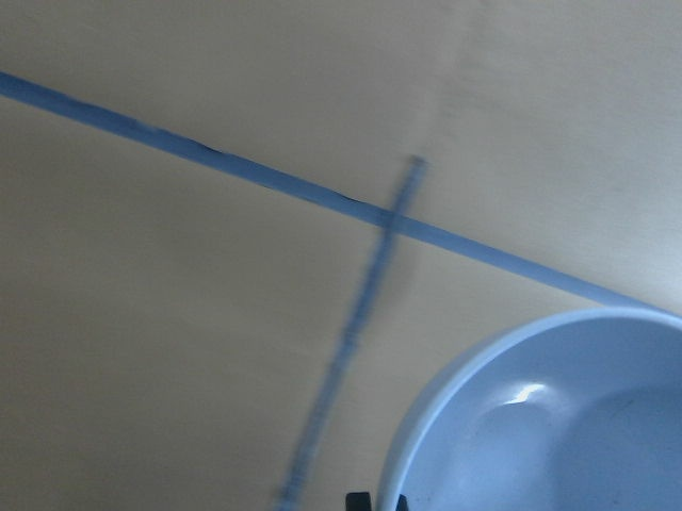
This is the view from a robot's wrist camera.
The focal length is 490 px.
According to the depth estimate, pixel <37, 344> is 23.3 cm from the camera.
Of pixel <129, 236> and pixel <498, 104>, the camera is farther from pixel <498, 104>.
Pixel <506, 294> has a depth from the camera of 30.1 cm.
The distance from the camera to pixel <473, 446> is 19.4 cm.
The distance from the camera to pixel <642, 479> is 19.0 cm.
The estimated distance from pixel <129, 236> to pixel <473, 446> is 18.1 cm.
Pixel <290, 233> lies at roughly 26.0 cm from the camera.
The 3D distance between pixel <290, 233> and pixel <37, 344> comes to 13.1 cm.
